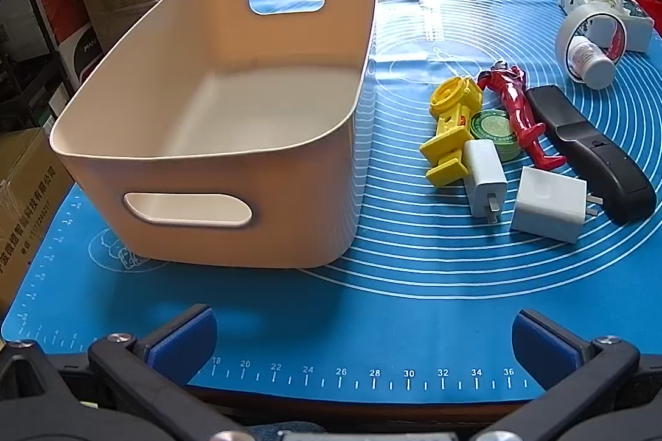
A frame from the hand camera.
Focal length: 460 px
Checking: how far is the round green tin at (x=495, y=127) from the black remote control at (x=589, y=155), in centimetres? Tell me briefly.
Straight-line distance, the round green tin at (x=495, y=127) to the black remote control at (x=589, y=155): 8.2cm.
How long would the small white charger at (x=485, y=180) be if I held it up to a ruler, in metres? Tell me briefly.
The longest side of the small white charger at (x=485, y=180) is approximately 0.058m.
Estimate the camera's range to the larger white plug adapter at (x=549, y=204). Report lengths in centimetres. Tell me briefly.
Looking through the camera, the larger white plug adapter at (x=549, y=204) is about 29.3cm away.
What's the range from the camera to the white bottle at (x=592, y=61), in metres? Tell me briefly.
The camera is separated from the white bottle at (x=592, y=61) by 0.399m.
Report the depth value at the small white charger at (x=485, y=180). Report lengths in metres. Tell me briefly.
The depth of the small white charger at (x=485, y=180) is 0.302m.
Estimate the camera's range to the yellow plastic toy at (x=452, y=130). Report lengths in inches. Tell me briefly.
The yellow plastic toy at (x=452, y=130) lies at roughly 13.3in from the camera.
